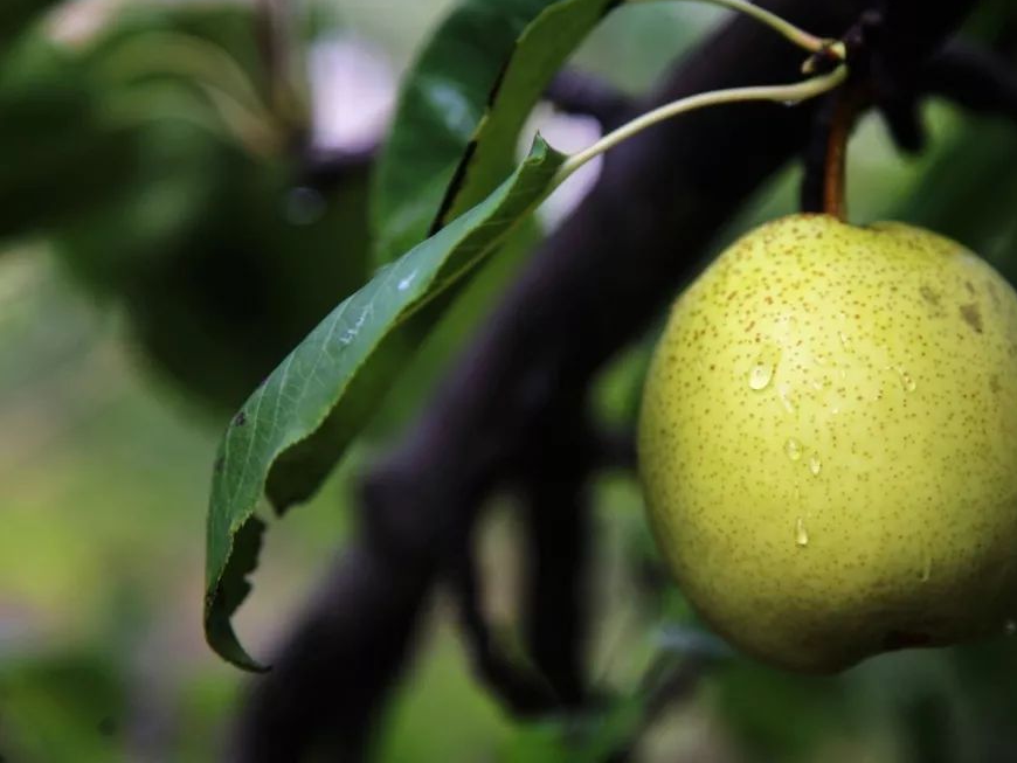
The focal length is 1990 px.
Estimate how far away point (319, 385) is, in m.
0.307
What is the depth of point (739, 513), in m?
0.330
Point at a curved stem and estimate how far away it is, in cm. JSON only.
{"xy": [705, 101], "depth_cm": 33.4}
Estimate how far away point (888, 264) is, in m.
0.342
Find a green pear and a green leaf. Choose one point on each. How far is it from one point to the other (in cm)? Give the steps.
Green pear: at (855, 442), depth ≈ 32.3 cm
Green leaf: at (340, 388), depth ≈ 30.2 cm
Difference in the image plane ≈ 8.1 cm
Depth difference = 32.3 - 30.2 = 2.1 cm
Distance = √(difference in the image plane² + depth difference²) = √(8.1² + 2.1²) = 8.4 cm
